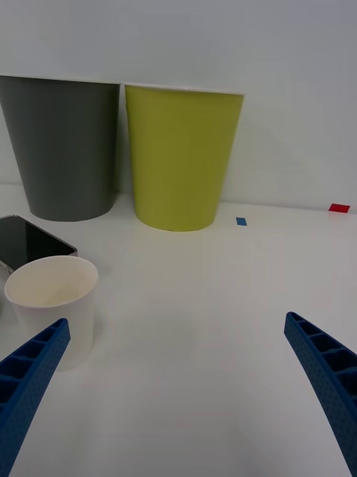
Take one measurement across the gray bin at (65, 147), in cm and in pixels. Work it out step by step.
True size: about 22.8 cm
Opposite edges: (53, 219), (59, 80)
Size in the image = sqrt((59 - 53)^2 + (219 - 80)^2) = 139 px
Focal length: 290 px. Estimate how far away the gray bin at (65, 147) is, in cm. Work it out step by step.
Depth = focal length * true size / size in the image = 290 * 22.8 / 139 = 47.6 cm
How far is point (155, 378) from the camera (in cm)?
25.9
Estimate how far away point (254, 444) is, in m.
0.216
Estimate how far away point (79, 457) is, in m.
0.200
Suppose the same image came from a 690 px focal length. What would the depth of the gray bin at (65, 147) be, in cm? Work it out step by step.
Depth = focal length * true size / size in the image = 690 * 22.8 / 139 = 113.2 cm
